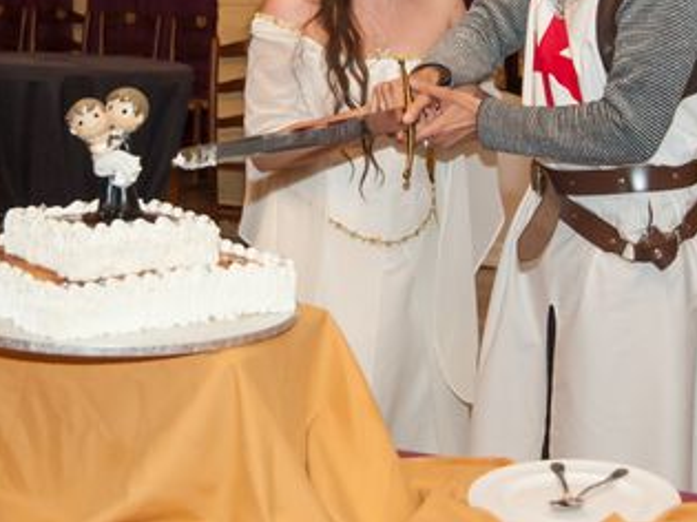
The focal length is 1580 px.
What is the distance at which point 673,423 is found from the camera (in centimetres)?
253

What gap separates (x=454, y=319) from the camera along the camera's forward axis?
3006mm

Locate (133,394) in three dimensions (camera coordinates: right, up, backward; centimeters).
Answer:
(-25, -16, -185)

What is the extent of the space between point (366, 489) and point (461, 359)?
1099mm

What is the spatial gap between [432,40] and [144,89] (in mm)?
1031

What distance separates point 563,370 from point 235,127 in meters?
4.69

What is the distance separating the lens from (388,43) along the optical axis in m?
2.91

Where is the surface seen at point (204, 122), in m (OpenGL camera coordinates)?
(-0.74, 0.71, -8.09)

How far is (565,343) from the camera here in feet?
8.45

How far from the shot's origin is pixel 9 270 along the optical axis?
189 cm

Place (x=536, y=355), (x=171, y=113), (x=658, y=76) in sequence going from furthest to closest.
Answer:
1. (x=171, y=113)
2. (x=536, y=355)
3. (x=658, y=76)

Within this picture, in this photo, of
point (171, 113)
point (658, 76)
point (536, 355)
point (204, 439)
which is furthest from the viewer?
point (171, 113)

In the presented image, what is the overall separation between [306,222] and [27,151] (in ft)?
3.86

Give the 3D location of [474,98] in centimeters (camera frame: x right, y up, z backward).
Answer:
(20, 26, -253)

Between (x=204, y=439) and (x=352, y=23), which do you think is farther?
(x=352, y=23)

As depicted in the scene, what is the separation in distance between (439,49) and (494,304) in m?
0.45

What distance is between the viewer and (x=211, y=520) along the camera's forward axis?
1.86 m

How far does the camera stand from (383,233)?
2893mm

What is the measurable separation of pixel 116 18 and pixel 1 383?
752 centimetres

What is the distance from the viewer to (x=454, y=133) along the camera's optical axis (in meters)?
2.56

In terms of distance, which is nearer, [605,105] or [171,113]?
[605,105]

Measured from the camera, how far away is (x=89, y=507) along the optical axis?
191 centimetres

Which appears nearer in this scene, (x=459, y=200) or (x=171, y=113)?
(x=459, y=200)
